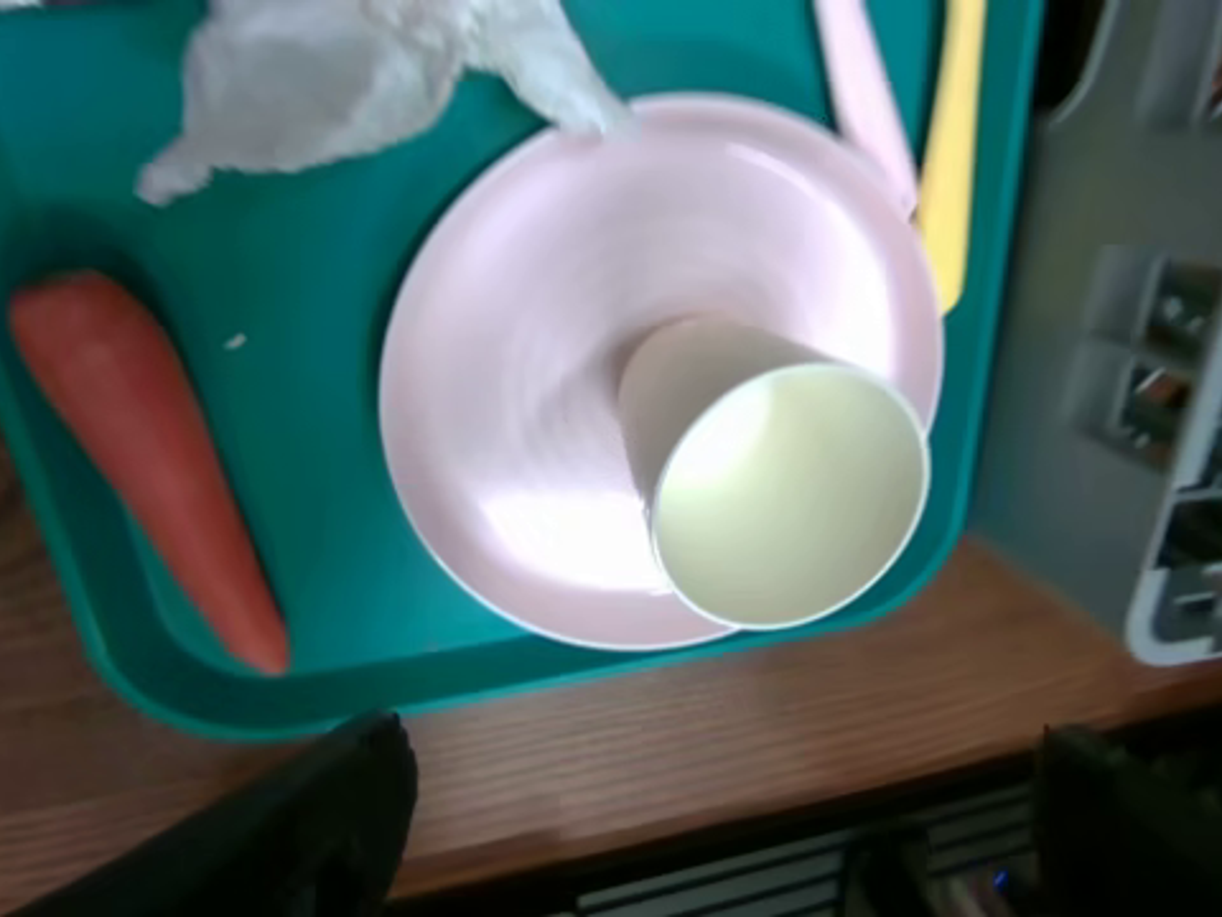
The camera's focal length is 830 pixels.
Operator: how long the carrot at <92, 342> is?
Robot: 10.9 centimetres or so.
Operator: What gripper opening do I need for the carrot at <92, 342>?
Robot: Around 2.8 centimetres, I'd say.
Operator: Which one is less deep in the scene, the carrot at <92, 342> or the pale-pink plate at <714, 215>?
Robot: The carrot is in front.
Operator: Depth to the teal tray at <268, 263>, please.
Robot: About 23.0 centimetres.
